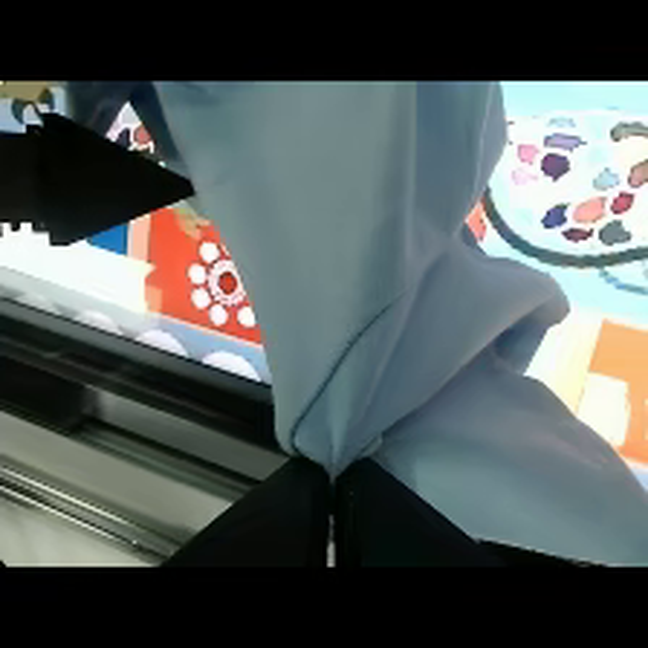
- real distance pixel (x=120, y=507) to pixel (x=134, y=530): 2.1 cm
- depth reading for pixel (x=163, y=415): 49.2 cm
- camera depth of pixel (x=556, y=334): 37.3 cm
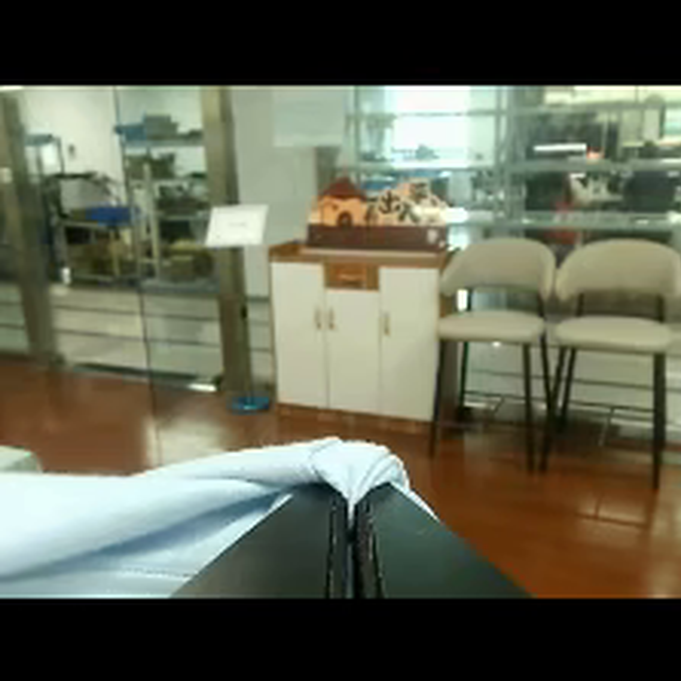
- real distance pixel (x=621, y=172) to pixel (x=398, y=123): 97.8 cm
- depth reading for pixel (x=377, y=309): 343.5 cm
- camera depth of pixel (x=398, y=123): 328.4 cm
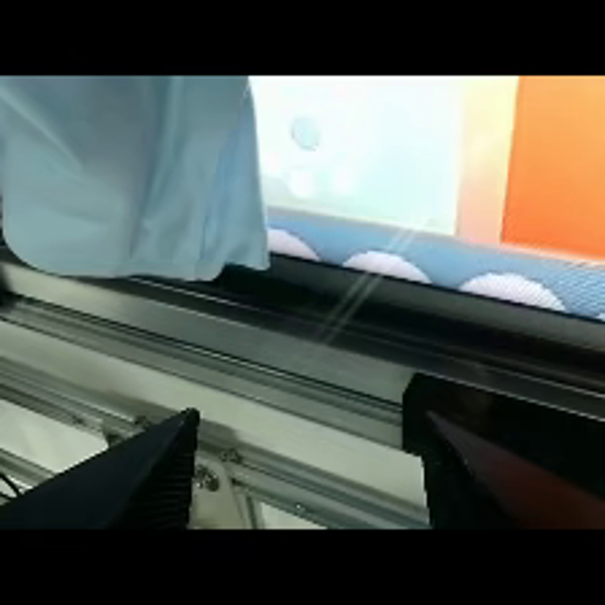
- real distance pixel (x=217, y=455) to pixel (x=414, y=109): 23.4 cm
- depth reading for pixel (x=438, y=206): 25.8 cm
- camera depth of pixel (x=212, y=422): 38.1 cm
